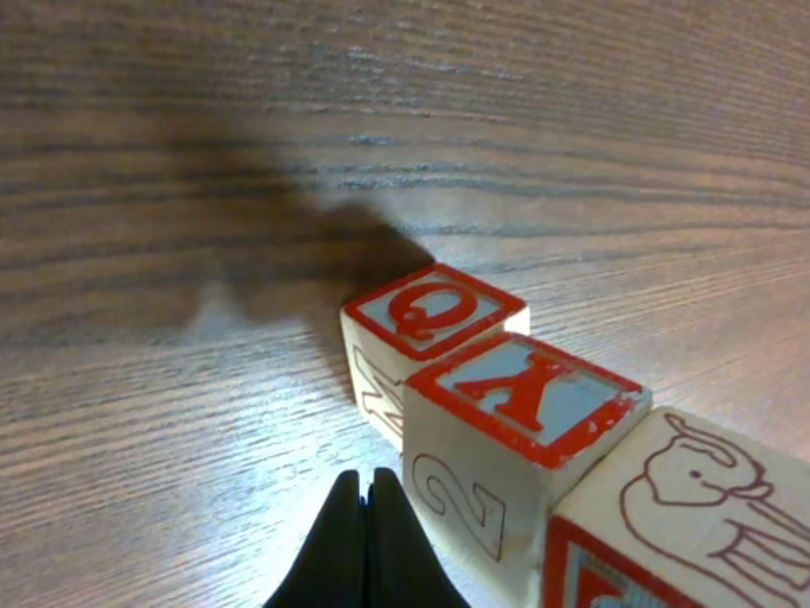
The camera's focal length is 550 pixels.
Is the animal block @ <704, 522> on the gripper's right or left side? Format: JSON Answer: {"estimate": "right"}
the depth at the animal block @ <704, 522> (cm)? Format: JSON Answer: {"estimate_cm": 7.2}
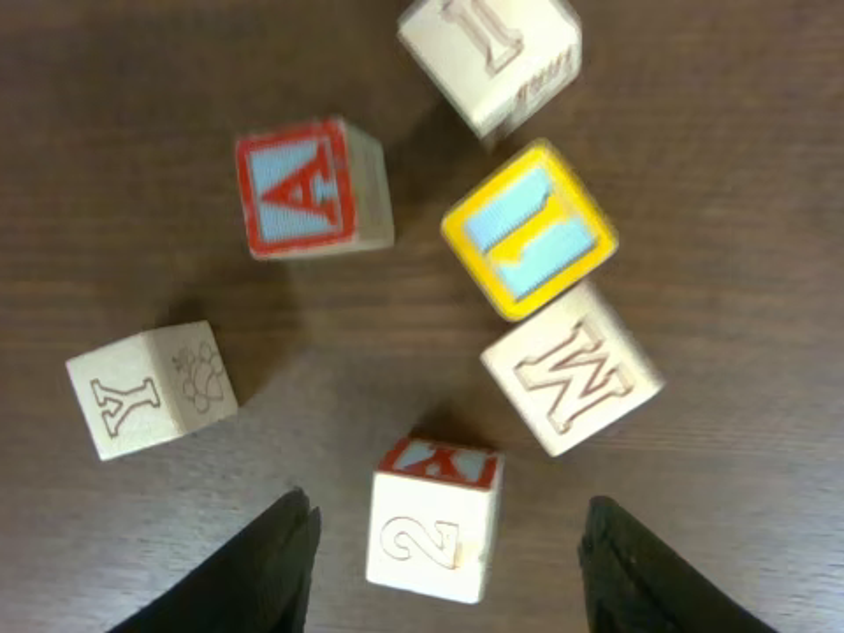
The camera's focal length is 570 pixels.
Is the pale block @ <574, 371> on the gripper's right or left side? Format: JSON Answer: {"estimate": "right"}
the depth at the pale block @ <574, 371> (cm)? Format: JSON Answer: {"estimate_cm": 13.1}
